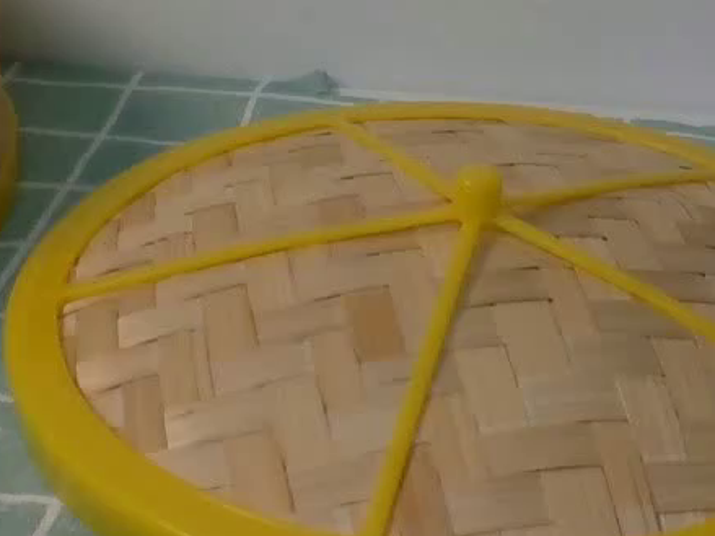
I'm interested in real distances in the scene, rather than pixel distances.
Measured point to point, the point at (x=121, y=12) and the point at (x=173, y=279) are 203 millimetres apart.
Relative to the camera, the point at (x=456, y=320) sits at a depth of 384 millimetres.
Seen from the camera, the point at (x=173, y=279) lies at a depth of 402 millimetres.
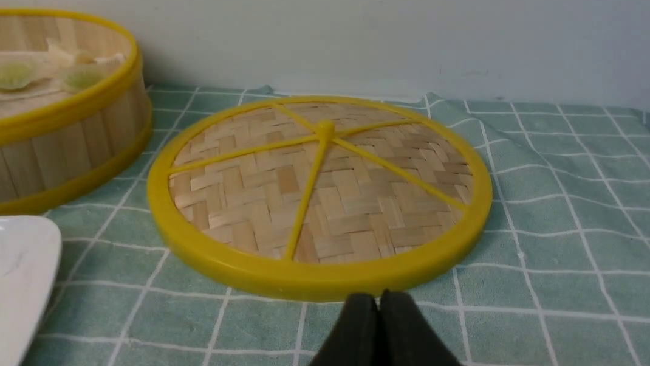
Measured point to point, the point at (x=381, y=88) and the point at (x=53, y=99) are 302 millimetres apart.
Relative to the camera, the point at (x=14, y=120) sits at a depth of 346 millimetres.
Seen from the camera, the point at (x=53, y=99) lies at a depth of 444 millimetres.
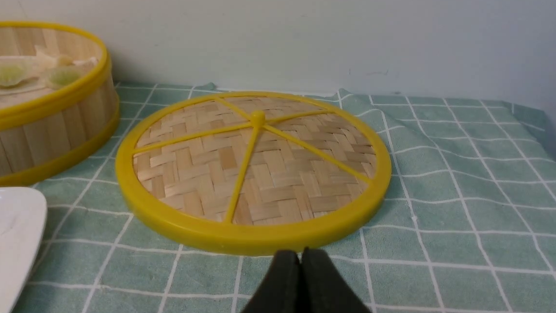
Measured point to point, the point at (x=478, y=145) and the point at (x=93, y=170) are 388 millimetres apart.
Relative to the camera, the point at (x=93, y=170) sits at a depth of 397 millimetres.
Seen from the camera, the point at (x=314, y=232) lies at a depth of 316 millimetres.
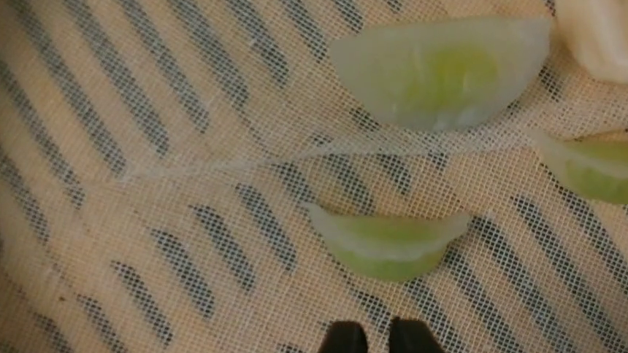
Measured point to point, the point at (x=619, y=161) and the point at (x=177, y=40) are 142 millimetres apart.
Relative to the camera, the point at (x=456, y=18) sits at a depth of 203 millimetres.
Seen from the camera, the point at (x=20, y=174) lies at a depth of 205 millimetres.
